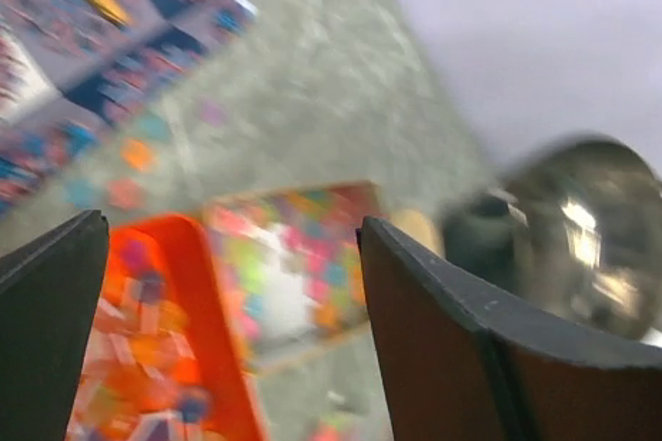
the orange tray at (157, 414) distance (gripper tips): 24 cm
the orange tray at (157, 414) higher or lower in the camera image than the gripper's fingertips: lower
